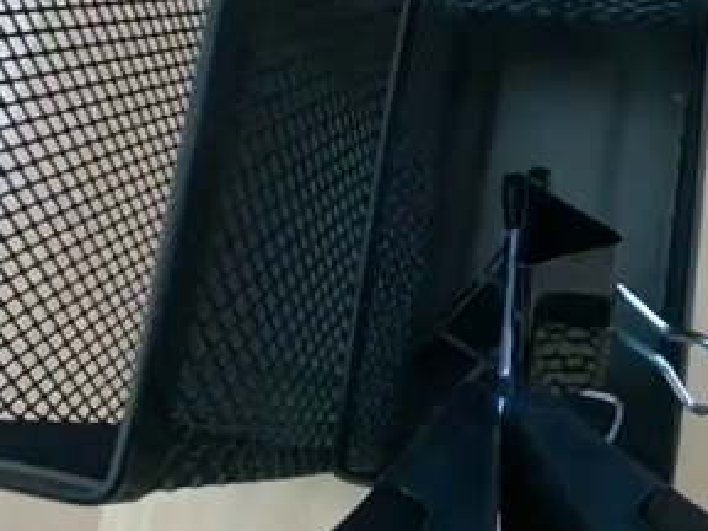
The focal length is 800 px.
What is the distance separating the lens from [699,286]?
6.12 inches

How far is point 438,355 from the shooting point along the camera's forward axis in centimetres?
16.4

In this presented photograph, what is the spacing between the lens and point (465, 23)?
179 millimetres

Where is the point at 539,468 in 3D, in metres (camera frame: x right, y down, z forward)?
(0.019, 0.021, 0.081)

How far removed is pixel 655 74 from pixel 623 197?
0.091 ft

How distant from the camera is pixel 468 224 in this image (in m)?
0.171

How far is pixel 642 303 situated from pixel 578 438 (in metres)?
0.076

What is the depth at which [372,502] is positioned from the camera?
0.231ft

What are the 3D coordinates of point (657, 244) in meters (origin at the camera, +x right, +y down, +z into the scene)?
(0.062, -0.004, 0.158)

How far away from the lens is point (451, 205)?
0.564 feet

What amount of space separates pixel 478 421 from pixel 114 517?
119 mm

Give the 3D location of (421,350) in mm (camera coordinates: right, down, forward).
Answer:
(14, 18, 164)

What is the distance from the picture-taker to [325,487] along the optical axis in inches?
6.58

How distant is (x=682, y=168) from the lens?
6.26 inches

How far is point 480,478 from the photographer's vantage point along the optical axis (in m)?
0.074
